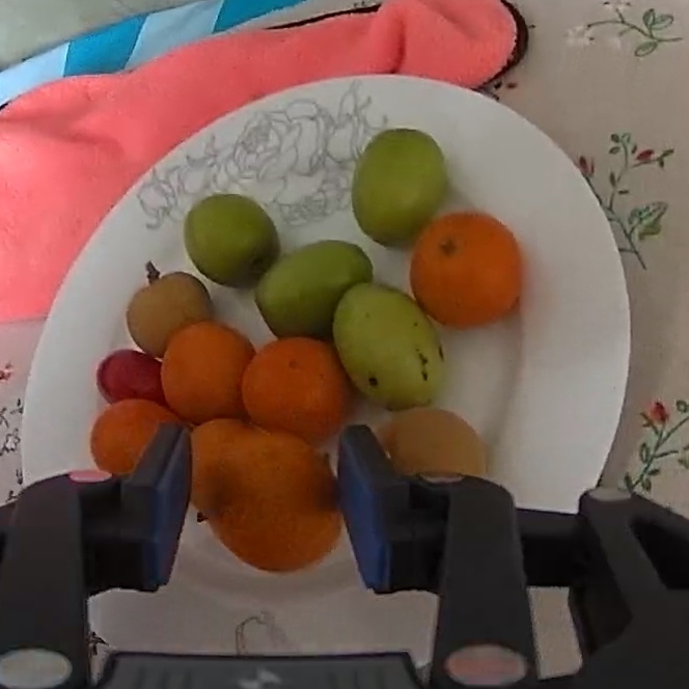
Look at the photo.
Depth-wise, which is further back, the white plate located at (535,380) or the pink cloth located at (39,174)? It's the pink cloth.
What depth does the camera see the orange fruit located at (466,258) at? 19.6 cm or so.
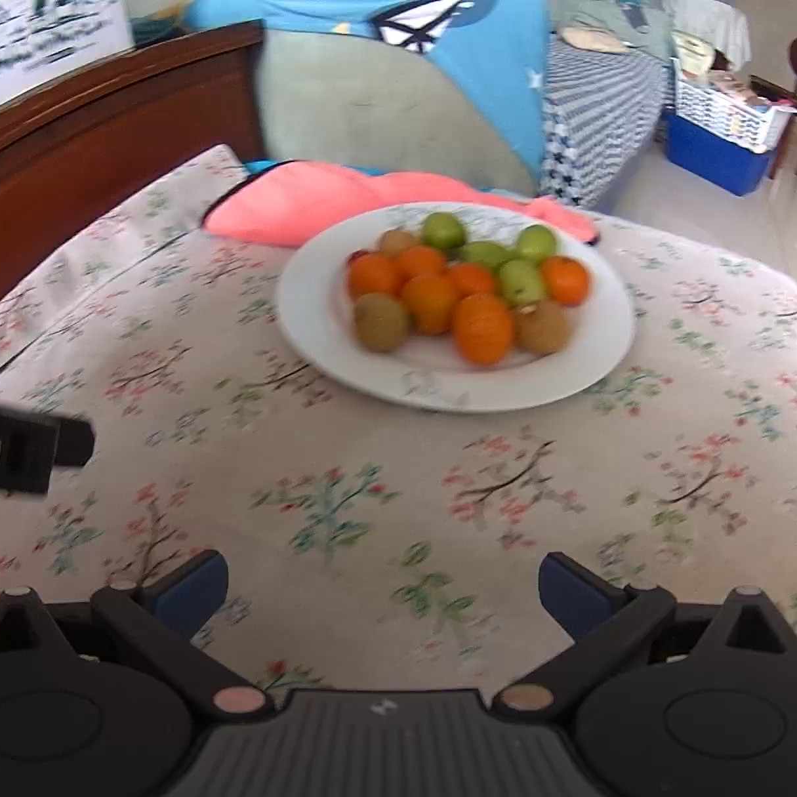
Depth-wise, which is further back, the pink cloth located at (296,199) or the white plate located at (423,374)? It's the pink cloth.
What depth does the camera see the orange fruit located at (481,324) at? 21.6 cm or so.
